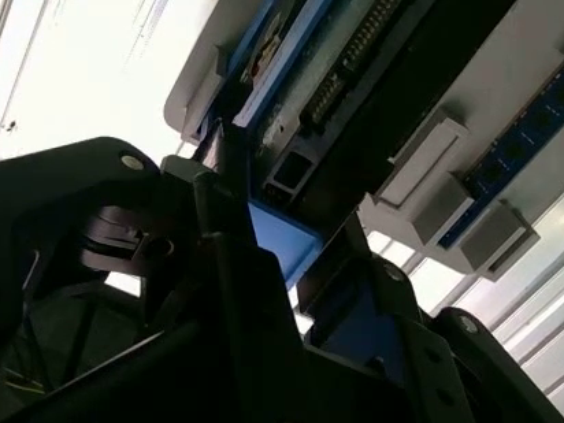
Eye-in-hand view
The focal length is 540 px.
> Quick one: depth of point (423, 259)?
333 mm.
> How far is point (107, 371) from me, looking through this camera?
72 mm.
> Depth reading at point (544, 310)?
363 mm.
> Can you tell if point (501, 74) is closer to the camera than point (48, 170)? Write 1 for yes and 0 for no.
0
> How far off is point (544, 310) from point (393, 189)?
156 mm.
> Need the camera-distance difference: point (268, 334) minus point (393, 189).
-204 mm.
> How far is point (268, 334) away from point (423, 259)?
266 mm.
